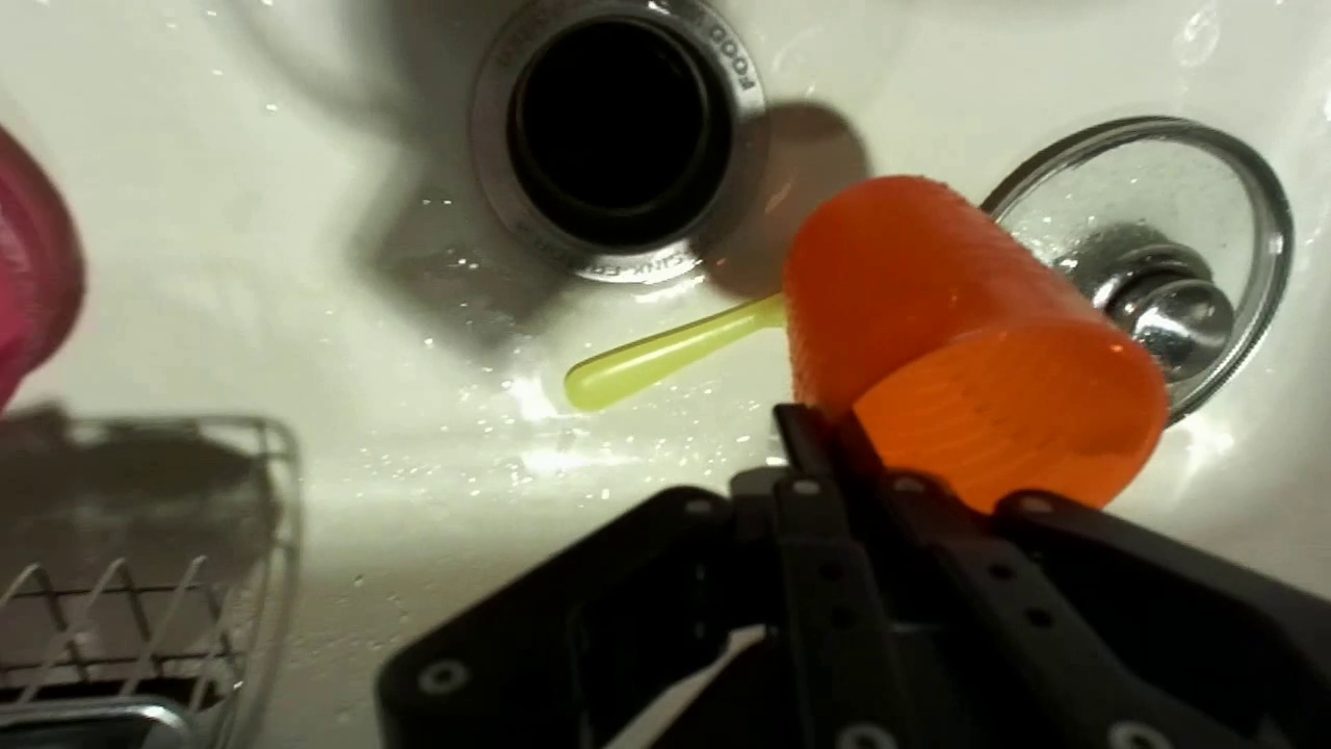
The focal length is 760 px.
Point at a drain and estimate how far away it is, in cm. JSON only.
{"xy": [617, 110], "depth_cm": 29.5}
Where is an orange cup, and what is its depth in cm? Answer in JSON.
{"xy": [1065, 419], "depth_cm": 17.5}
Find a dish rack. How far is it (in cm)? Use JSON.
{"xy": [146, 502], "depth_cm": 31.7}
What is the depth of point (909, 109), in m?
0.299
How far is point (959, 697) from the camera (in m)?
0.085
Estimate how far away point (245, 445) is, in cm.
31.8
